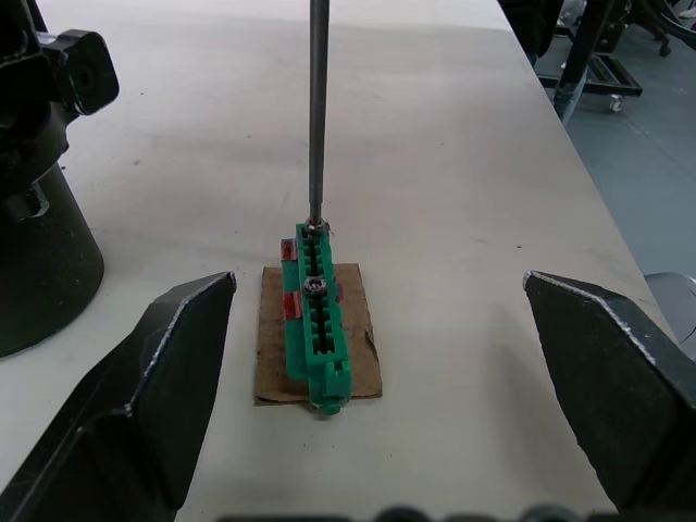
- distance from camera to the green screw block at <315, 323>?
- Somewhere near 0.091 m.
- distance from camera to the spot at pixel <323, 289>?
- Somewhere near 0.091 m.
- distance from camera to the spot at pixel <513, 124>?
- Somewhere near 0.184 m.
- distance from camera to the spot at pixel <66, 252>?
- Somewhere near 0.099 m.
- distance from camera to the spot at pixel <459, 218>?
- Somewhere near 0.135 m.
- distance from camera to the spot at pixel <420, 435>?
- Somewhere near 0.087 m.
